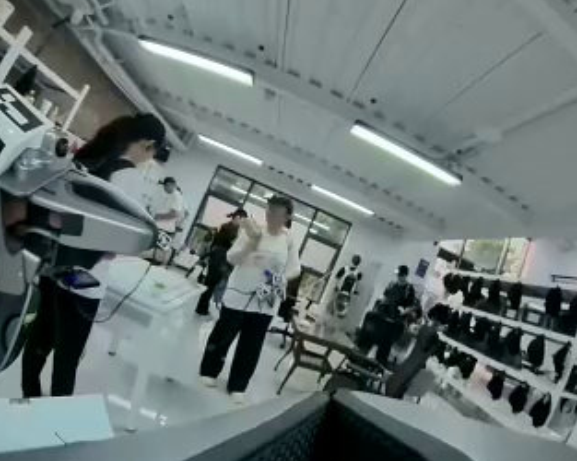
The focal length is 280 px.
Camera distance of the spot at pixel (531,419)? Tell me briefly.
The distance from the camera to the spot at pixel (531,419) is 128.7cm.
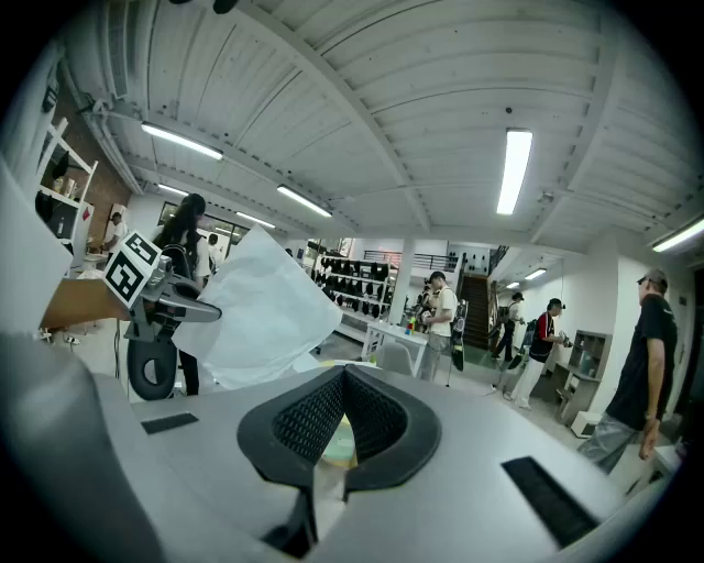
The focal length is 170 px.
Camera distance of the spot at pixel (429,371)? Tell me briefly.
The distance from the camera to the spot at pixel (429,371) is 179.7cm.
